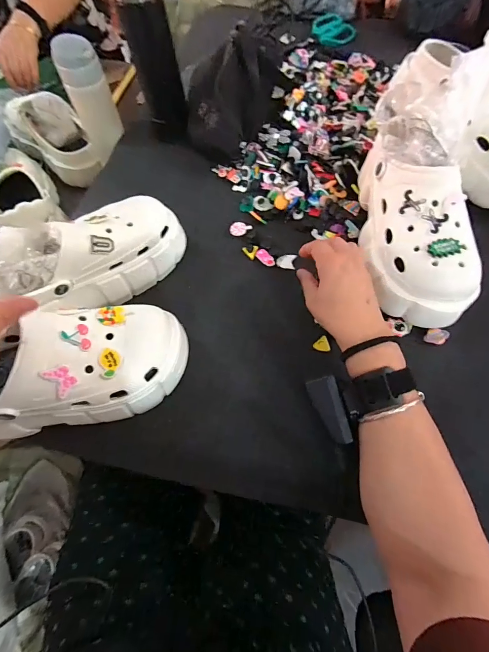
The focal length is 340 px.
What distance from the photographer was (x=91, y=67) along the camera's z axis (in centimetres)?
56.5

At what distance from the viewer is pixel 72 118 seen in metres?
0.694

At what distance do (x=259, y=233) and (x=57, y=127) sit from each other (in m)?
0.482

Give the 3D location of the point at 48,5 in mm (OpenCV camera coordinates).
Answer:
(-454, -748, 876)

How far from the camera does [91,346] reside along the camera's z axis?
1.088 feet

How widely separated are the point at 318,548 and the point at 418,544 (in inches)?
11.27

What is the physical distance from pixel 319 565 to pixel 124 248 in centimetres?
51.1

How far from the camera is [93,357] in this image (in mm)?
331

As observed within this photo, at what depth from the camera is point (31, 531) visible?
2.216 feet

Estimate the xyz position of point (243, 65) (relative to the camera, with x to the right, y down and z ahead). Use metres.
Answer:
(0.002, -0.409, 0.562)

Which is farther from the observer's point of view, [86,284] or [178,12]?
[178,12]

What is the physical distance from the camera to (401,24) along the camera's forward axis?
2.180ft

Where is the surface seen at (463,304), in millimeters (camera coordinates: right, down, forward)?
(247, -22, 361)

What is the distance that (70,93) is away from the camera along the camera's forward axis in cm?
58.9

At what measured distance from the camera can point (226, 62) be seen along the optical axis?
563 mm

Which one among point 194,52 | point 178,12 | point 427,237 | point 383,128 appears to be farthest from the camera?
point 178,12

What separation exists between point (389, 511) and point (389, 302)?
225 millimetres

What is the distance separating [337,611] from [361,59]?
932 mm

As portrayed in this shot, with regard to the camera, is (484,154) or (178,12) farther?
(178,12)

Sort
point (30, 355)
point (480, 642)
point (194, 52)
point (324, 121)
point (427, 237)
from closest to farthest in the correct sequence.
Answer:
point (480, 642) → point (30, 355) → point (427, 237) → point (324, 121) → point (194, 52)

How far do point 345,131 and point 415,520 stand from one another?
21.33 inches

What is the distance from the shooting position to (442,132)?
37.6 cm

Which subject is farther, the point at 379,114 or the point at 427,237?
the point at 379,114
